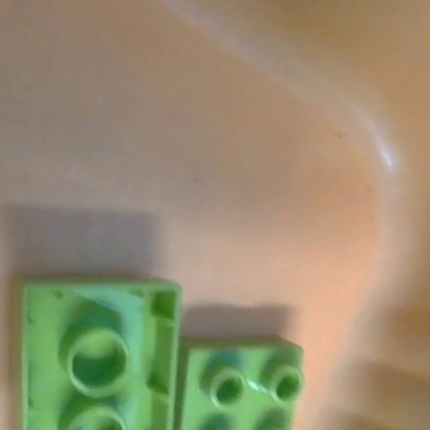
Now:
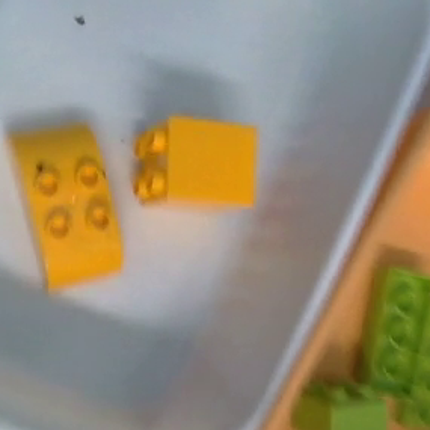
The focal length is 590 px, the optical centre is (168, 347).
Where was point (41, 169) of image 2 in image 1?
out of view
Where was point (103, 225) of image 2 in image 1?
out of view
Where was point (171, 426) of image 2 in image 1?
out of view
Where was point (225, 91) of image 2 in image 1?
out of view
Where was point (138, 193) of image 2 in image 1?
out of view
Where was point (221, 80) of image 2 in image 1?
out of view
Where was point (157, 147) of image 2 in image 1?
out of view
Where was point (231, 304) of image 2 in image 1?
out of view
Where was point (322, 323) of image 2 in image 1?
out of view
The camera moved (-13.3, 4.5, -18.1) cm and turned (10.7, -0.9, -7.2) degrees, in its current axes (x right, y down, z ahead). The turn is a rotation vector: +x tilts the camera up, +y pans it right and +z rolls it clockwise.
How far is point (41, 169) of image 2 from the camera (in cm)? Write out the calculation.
In image 1: out of view, so can't triangulate
Depth by eye ≈ 21.9 cm
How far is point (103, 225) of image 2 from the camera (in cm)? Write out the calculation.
In image 1: out of view, so can't triangulate
Depth by eye ≈ 23.0 cm
